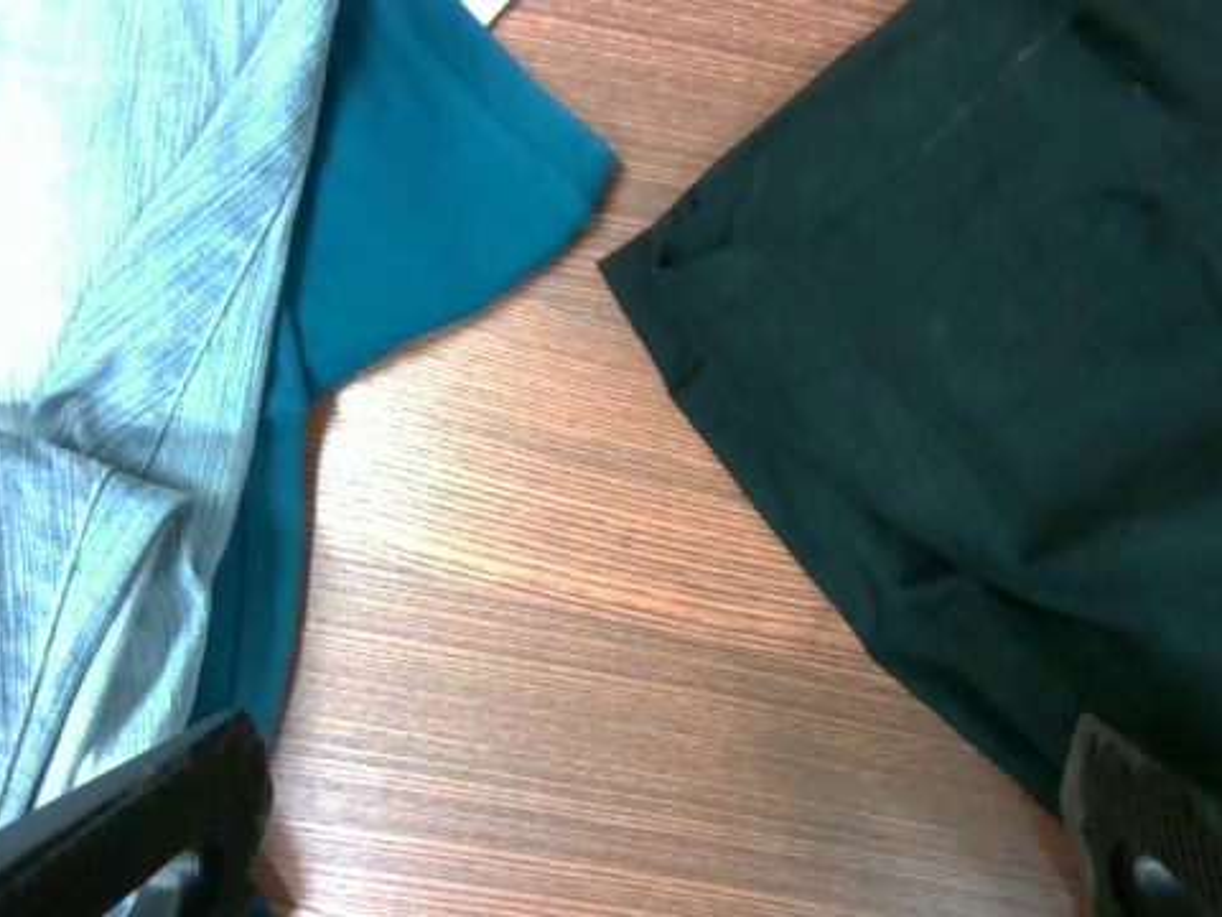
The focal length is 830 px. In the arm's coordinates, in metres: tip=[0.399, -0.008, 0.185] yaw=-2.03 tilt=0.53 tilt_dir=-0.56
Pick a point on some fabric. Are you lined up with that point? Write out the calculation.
Fabric: at (1065, 329)
Going straight down, the gripper lands at: (637, 593)
Offset right in the image: about 0.157 m
Offset up in the image: about 0.097 m
Image right, in the arm's axes = (cos(yaw), sin(yaw)) = (cos(-2.03), sin(-2.03)) = (-0.443, -0.896)
Image up, in the arm's axes = (-sin(yaw), cos(yaw)) = (0.896, -0.443)
Move = offset right * image right + offset up * image up = 0.157 * (-0.443, -0.896) + 0.097 * (0.896, -0.443) = (0.017, -0.184) m
New position = tip + move = (0.399, -0.008) + (0.017, -0.184) = (0.416, -0.192) m
Distance to move = sqrt(0.017^2 + (-0.184)^2) = 0.185 m
Lined up (within 0.02 m)? 0.185 >= 0.02, so no
